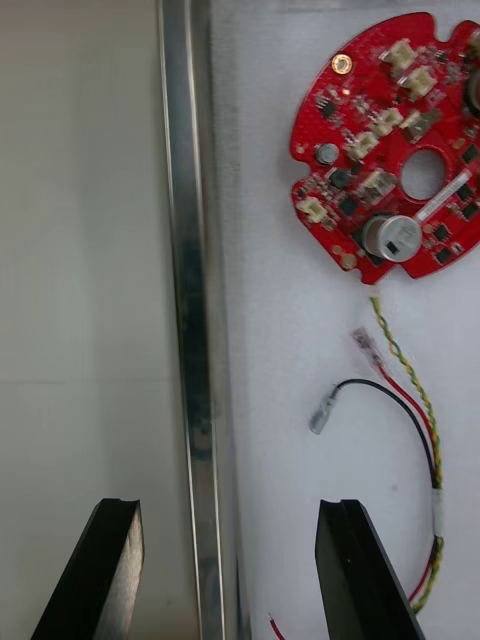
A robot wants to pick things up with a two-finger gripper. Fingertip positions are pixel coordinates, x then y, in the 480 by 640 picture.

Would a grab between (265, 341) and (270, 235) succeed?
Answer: No

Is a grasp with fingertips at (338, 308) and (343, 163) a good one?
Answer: No

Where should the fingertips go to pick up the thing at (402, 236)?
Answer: [[378, 287], [392, 184]]

